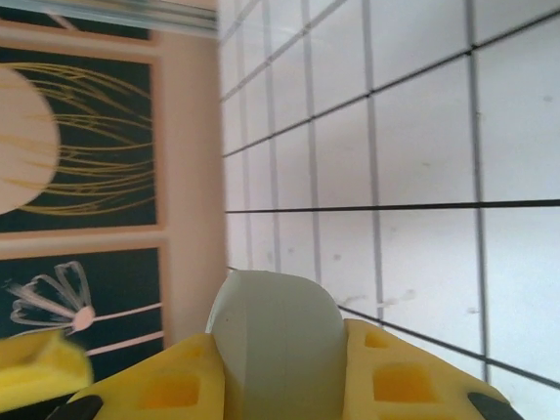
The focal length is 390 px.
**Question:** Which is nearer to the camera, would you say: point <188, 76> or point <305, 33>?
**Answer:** Point <305, 33>

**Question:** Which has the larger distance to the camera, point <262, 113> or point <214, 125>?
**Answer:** Point <214, 125>

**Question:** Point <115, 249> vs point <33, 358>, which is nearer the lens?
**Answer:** Point <33, 358>

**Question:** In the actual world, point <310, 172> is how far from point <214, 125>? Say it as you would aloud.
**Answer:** Forty centimetres

